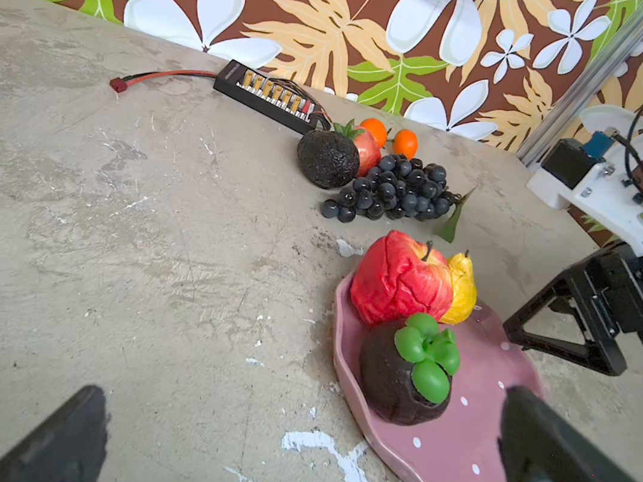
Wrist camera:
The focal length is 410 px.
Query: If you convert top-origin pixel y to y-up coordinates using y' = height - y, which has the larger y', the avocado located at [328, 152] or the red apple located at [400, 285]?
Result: the avocado
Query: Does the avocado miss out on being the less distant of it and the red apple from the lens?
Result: yes
